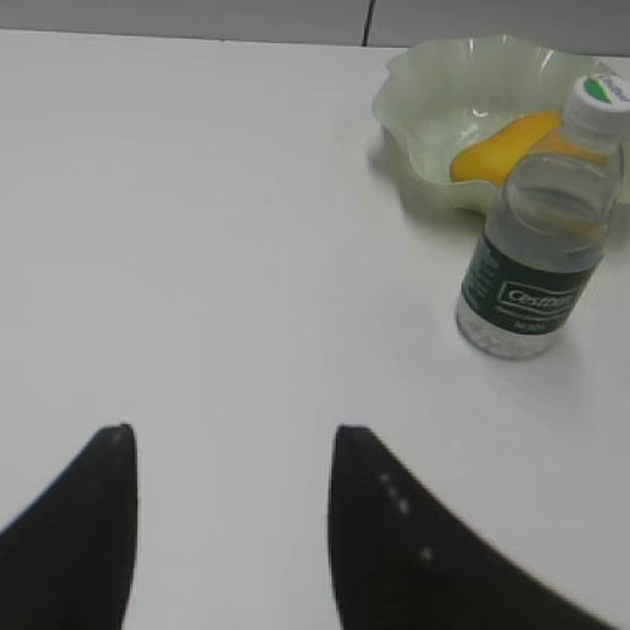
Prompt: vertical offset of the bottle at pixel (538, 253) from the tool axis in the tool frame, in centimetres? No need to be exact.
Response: down 5 cm

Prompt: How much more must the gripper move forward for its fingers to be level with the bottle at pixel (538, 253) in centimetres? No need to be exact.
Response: 27 cm

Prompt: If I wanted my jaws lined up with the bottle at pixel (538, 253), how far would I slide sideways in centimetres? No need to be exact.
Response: right 16 cm

